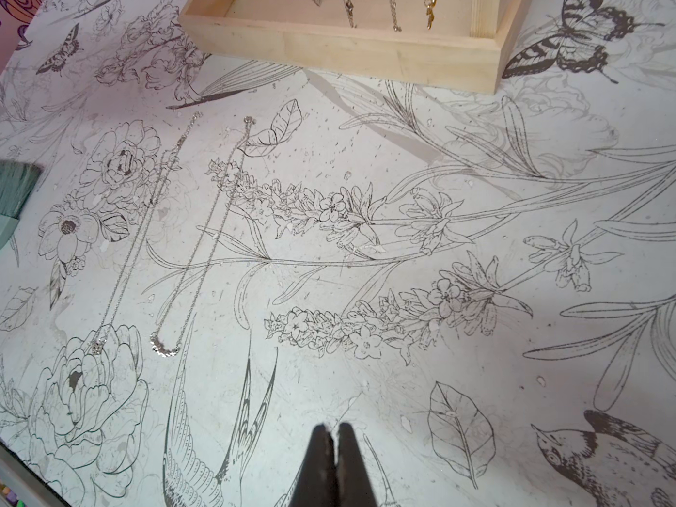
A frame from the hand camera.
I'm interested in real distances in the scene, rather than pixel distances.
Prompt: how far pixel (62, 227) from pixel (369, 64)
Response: 34.9 cm.

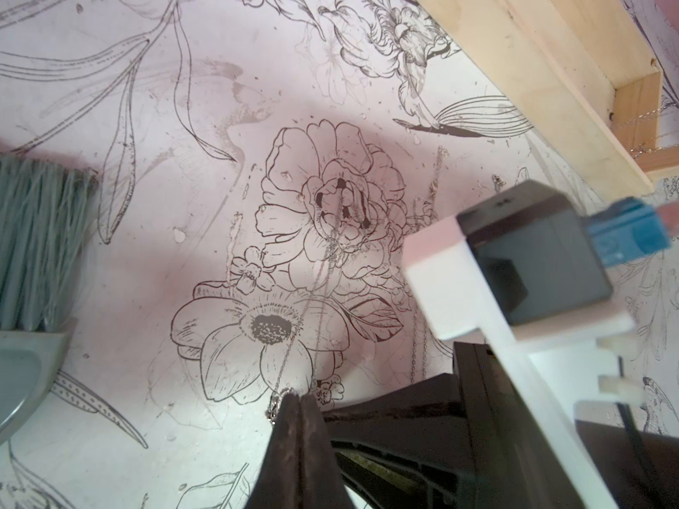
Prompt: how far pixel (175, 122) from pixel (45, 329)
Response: 10.1 cm.

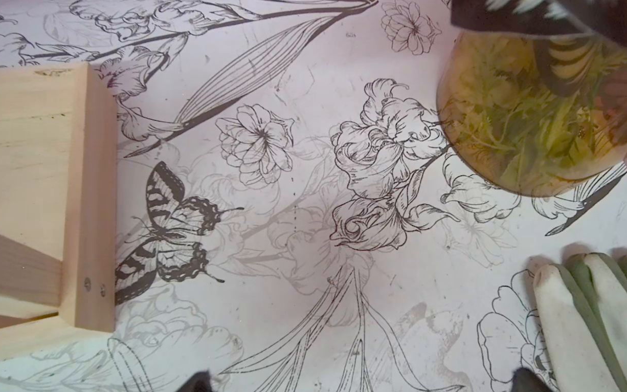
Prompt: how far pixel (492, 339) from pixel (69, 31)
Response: 37.4 cm.

